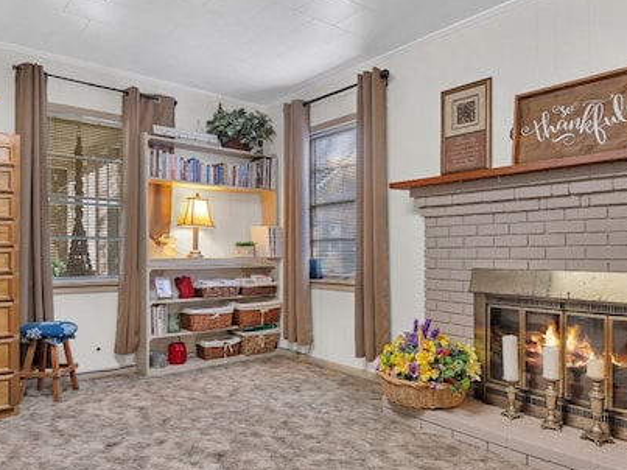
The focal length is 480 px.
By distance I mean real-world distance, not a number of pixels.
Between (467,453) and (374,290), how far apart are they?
4.83ft

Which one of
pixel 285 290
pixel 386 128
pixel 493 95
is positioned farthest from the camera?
pixel 285 290

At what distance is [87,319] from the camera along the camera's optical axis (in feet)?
13.1

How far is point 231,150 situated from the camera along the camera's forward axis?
463 centimetres

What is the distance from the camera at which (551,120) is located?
272cm

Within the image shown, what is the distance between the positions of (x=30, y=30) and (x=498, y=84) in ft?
10.6

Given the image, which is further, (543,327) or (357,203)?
(357,203)

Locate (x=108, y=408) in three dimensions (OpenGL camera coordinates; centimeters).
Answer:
(-134, -113, -316)

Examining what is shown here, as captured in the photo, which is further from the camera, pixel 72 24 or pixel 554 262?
pixel 72 24

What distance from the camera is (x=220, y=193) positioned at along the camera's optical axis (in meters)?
4.77

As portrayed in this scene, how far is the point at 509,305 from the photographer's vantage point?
9.12 ft

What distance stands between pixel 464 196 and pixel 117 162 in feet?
9.68

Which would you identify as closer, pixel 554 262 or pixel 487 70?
pixel 554 262

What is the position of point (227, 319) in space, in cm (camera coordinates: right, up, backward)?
(-77, -77, -439)

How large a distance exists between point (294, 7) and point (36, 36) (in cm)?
193

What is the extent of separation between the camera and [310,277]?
4438 mm

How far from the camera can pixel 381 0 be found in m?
2.97

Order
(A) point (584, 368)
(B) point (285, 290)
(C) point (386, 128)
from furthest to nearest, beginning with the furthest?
(B) point (285, 290) > (C) point (386, 128) > (A) point (584, 368)

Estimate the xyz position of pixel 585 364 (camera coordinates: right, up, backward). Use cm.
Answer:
(141, -67, -243)

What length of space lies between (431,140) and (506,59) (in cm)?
71

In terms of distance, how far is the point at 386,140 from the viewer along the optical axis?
375 centimetres

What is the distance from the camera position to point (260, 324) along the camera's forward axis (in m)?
4.56

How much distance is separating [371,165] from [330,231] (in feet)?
2.82
